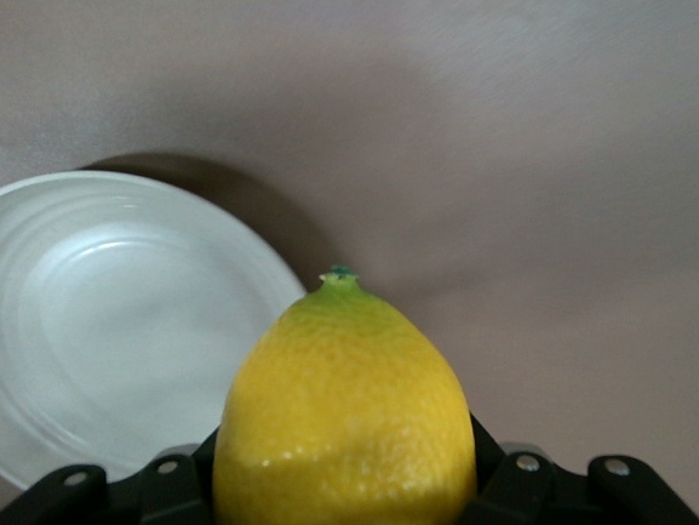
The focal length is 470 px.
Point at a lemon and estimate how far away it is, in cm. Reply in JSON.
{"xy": [347, 424], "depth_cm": 9.4}
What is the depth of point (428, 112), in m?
0.202
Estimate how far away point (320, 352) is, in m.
0.106
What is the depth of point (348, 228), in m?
0.218
